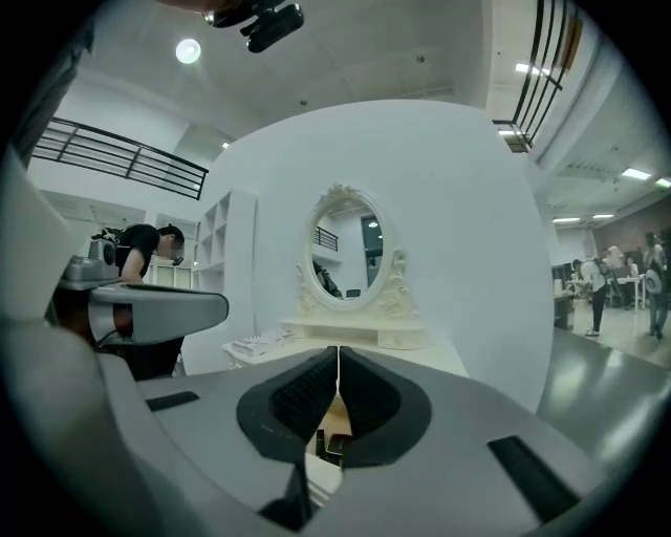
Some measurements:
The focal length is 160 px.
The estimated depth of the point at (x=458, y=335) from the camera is 56 cm.
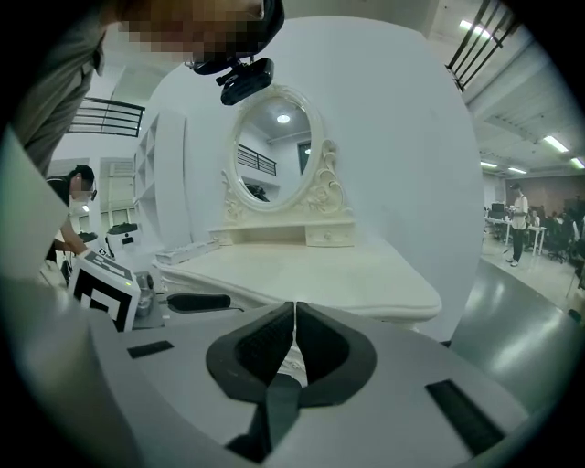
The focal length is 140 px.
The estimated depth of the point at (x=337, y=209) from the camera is 54 cm.
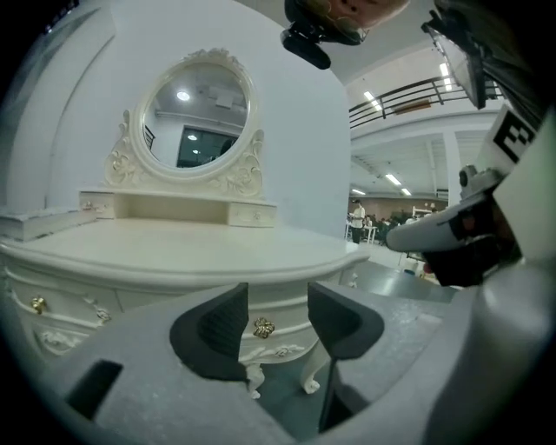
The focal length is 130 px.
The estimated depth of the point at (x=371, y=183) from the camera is 429 cm.
